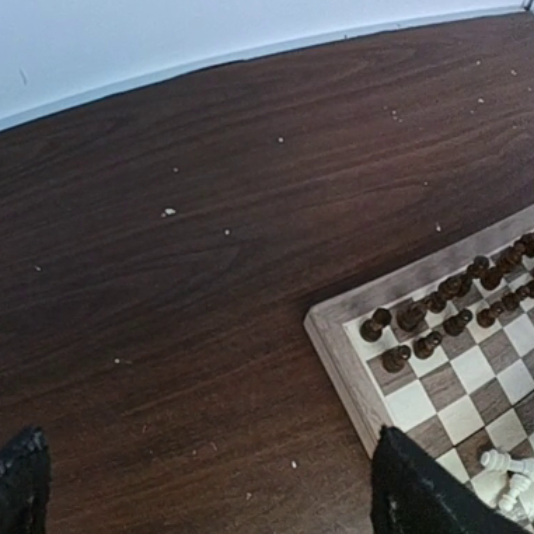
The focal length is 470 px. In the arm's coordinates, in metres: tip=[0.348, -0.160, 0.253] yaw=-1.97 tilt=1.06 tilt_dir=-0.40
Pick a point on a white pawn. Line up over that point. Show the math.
White pawn: pixel (495, 460)
Where the gripper would land: (215, 497)
Gap right in the picture ≈ 0.196 m
Gap up in the picture ≈ 0.003 m
Picture right, in the arm's axes = (cos(yaw), sin(yaw)) = (cos(-1.97), sin(-1.97)) = (-0.389, -0.921)
Picture up, in the arm's axes = (-sin(yaw), cos(yaw)) = (0.921, -0.389)
Move = gap right × picture right + gap up × picture up = 0.196 × (-0.389, -0.921) + 0.003 × (0.921, -0.389) = (-0.073, -0.182) m
New position = tip + move = (0.348, -0.160) + (-0.073, -0.182) = (0.275, -0.342) m
Length of the move = √((-0.073)² + (-0.182)²) = 0.196 m
Already lined up (within 0.02 m)? 0.196 ≥ 0.02, so no
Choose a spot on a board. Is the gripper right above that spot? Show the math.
Board: pixel (513, 390)
Where the gripper would land: (215, 497)
Gap right in the picture ≈ 0.231 m
Gap up in the picture ≈ 0.054 m
Picture right, in the arm's axes = (cos(yaw), sin(yaw)) = (cos(-1.97), sin(-1.97)) = (-0.389, -0.921)
Picture up, in the arm's axes = (-sin(yaw), cos(yaw)) = (0.921, -0.389)
Move = gap right × picture right + gap up × picture up = 0.231 × (-0.389, -0.921) + 0.054 × (0.921, -0.389) = (-0.040, -0.234) m
New position = tip + move = (0.348, -0.160) + (-0.040, -0.234) = (0.308, -0.394) m
Length of the move = √((-0.040)² + (-0.234)²) = 0.237 m
Lined up (within 0.02 m)? 0.237 ≥ 0.02, so no
